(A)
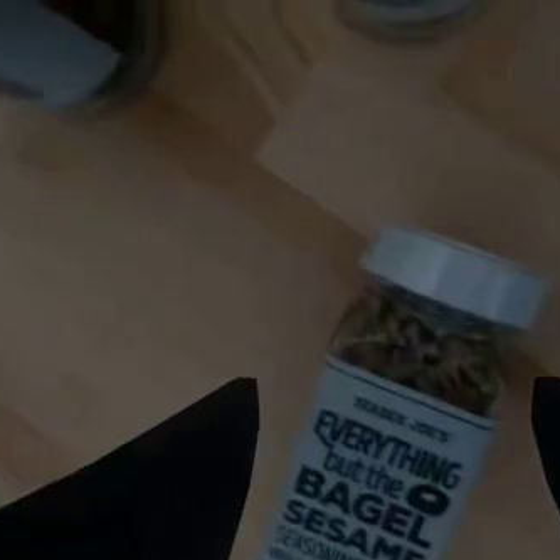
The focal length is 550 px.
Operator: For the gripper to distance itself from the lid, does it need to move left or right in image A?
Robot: left
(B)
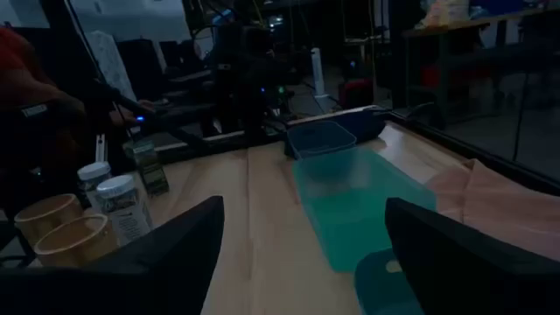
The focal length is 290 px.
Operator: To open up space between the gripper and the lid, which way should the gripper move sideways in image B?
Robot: right
